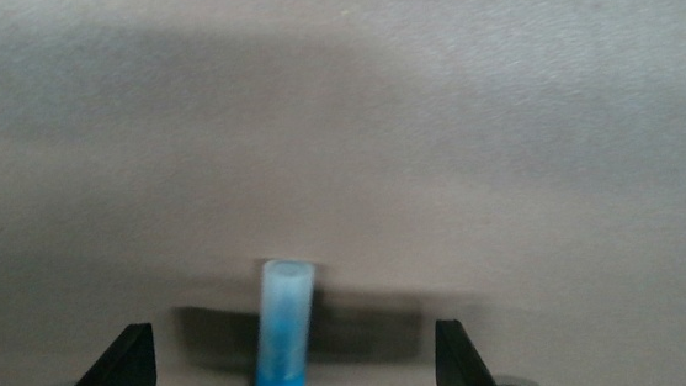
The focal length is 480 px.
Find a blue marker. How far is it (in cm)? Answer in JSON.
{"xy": [287, 286], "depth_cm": 14.6}
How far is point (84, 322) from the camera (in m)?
0.157
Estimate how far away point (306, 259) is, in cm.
15.2
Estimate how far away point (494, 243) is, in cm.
15.0
